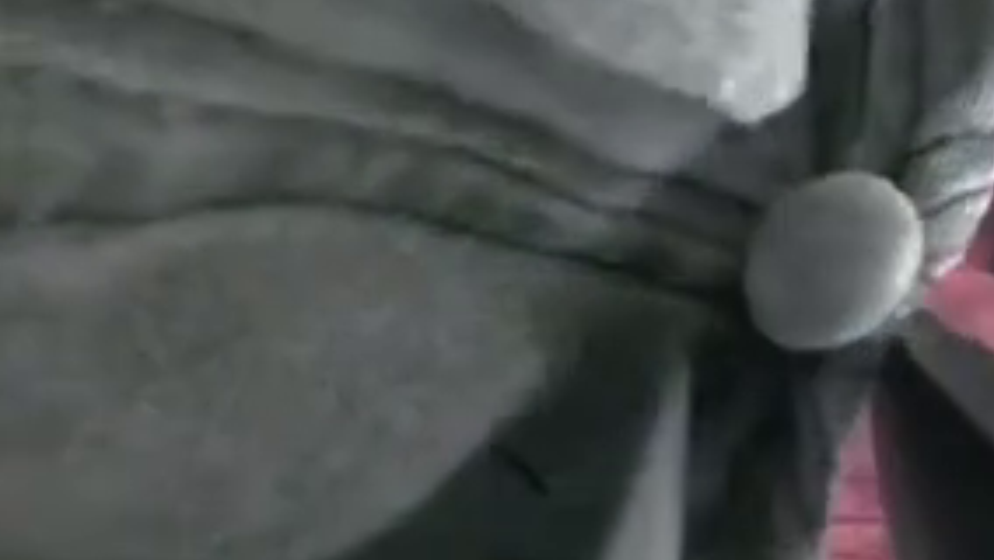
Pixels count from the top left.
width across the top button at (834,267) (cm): 1.5
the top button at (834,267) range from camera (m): 0.096
